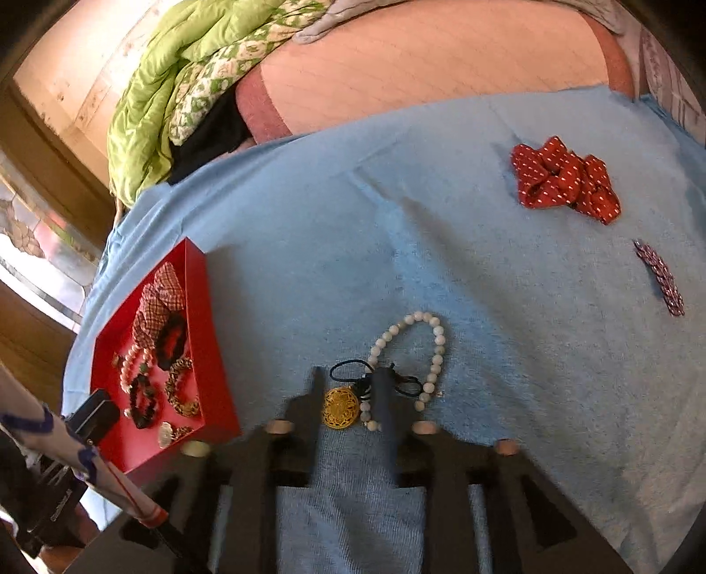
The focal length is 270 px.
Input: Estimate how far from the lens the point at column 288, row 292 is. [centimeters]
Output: 21.2
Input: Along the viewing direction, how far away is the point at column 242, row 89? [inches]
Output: 14.5
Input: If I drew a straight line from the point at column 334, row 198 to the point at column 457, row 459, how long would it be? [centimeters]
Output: 24.4
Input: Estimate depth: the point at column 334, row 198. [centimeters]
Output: 25.1
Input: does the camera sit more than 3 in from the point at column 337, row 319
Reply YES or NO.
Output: YES.
